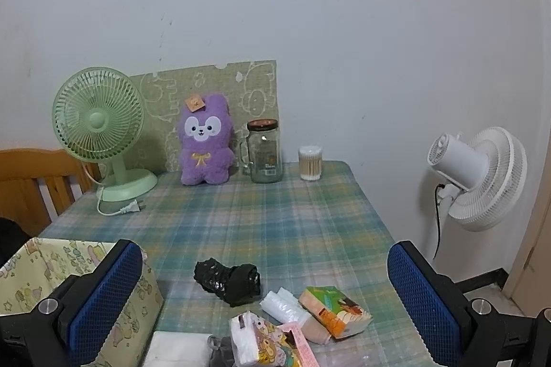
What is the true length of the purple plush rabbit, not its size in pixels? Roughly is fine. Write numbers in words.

Nine inches

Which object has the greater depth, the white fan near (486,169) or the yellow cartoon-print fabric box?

The white fan

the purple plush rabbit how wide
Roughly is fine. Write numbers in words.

Five inches

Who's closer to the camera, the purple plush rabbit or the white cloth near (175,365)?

The white cloth

